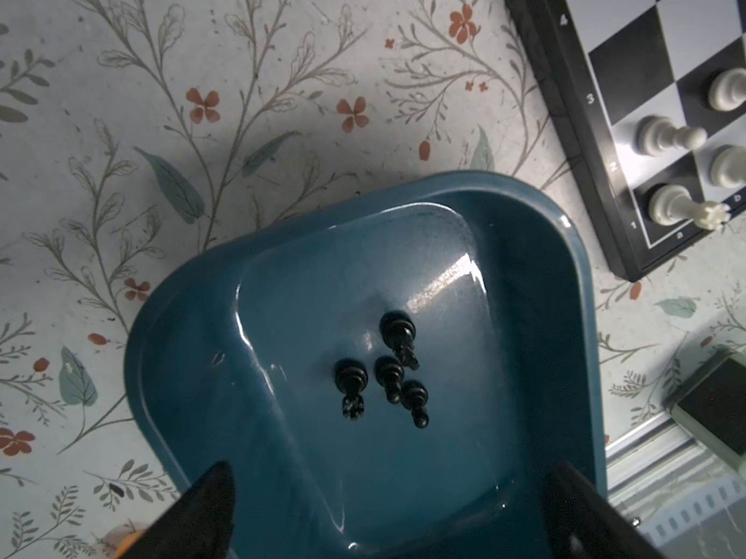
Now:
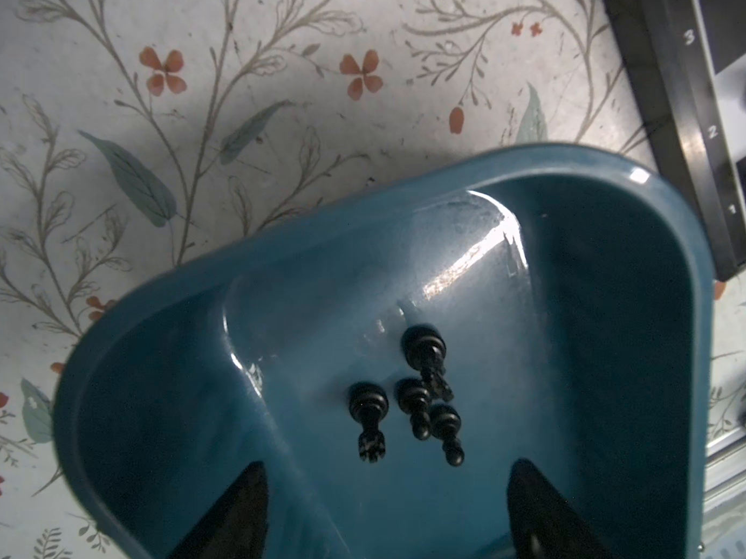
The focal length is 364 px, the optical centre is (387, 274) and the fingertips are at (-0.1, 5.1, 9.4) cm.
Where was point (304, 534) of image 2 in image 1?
[292, 496]
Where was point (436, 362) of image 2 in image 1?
[407, 340]
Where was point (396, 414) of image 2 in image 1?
[374, 386]
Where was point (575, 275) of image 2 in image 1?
[514, 271]
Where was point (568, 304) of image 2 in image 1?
[512, 297]
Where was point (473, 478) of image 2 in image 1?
[440, 448]
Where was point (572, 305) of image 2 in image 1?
[515, 298]
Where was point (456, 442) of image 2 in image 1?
[423, 409]
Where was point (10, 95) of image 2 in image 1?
[85, 119]
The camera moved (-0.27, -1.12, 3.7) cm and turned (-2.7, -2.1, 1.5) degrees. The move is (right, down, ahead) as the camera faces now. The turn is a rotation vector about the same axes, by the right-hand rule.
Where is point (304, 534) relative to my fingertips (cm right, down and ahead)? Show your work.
Same point in image 1: (292, 496)
Lens distortion: small
With the camera's turn undone = (292, 496) rotated by (2.7, 2.1, -1.5) degrees = (314, 474)
Shift in y = 474 - 534 = -60 px
Pixels from centre = 474 - 274 = 200 px
Depth = (focal length * move down - pixels from centre * move ahead) / shift = (364 * (-1.12) - 200 * 3.7) / (-60) = (-407.68 - 740) / (-60) = -1147.68 / (-60) = 19.1 cm
Right of the camera: about -4.4 cm
Down from the camera: about 12.8 cm
Offset = (right, down, depth) - fingertips = (-4.4, 12.8, 19.1) - (-0.1, 5.1, 9.4) = (-4.3, 7.7, 9.7) cm
Would closing now pinch that exact spot? no
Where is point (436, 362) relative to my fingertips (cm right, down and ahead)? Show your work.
Same point in image 1: (407, 340)
Lens distortion: small
With the camera's turn undone = (407, 340) rotated by (2.7, 2.1, -1.5) degrees = (422, 322)
Shift in y = 322 - 362 = -40 px
Pixels from centre = 322 - 274 = 48 px
Depth = (focal length * move down - pixels from centre * move ahead) / shift = (364 * (-1.12) - 48 * 3.7) / (-40) = (-407.68 - 177.6) / (-40) = -585.28 / (-40) = 14.6 cm
Right of the camera: about 2.0 cm
Down from the camera: about 3.3 cm
Offset = (right, down, depth) - fingertips = (2.0, 3.3, 14.6) - (-0.1, 5.1, 9.4) = (2.1, -1.8, 5.2) cm
Would closing now pinch that exact spot? no
